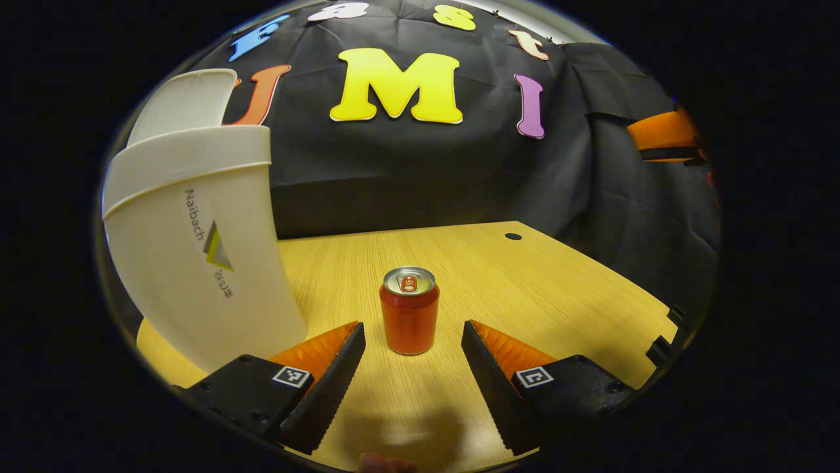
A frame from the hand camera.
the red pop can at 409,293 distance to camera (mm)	184
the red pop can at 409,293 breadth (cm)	5.3
